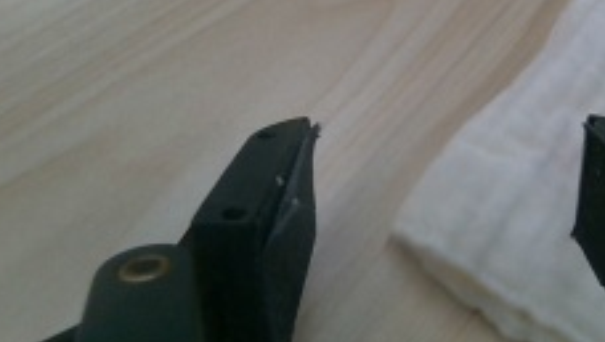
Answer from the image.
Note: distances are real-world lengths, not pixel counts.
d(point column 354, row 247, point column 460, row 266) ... 2.6 cm
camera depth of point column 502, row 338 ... 13.2 cm
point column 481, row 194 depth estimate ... 14.6 cm
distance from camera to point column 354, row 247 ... 13.8 cm
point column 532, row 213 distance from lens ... 14.5 cm
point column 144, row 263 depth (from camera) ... 7.3 cm
